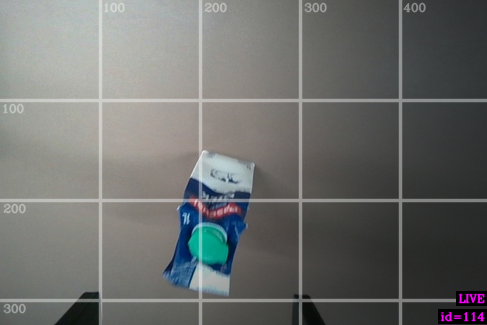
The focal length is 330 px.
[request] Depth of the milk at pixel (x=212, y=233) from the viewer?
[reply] Approx. 0.266 metres
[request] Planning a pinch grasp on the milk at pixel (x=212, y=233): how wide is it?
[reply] Approx. 0.056 metres
